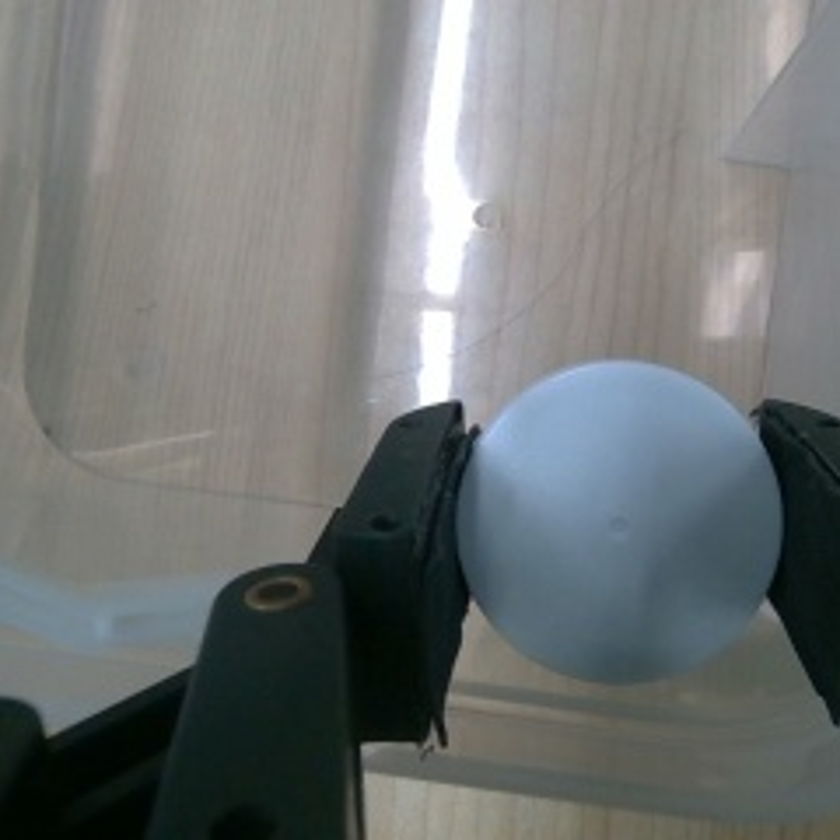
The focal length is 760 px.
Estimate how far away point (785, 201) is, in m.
0.176
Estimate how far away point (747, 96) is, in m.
0.175
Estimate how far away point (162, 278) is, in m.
0.181
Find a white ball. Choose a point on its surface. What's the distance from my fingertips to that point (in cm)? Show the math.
Where the fingertips would meet: pixel (600, 470), depth ≈ 11.4 cm
White ball: pixel (621, 498), depth ≈ 8.4 cm
Ahead = object depth - fingertip depth = 8.4 - 11.4 = -3.0 cm
Right of the fingertips ≈ 0.0 cm
Down from the fingertips ≈ 0.1 cm
Total distance = √(ahead² + right² + down²) = √((-3.0)² + 0.0² + 0.1²) = 3.0 cm
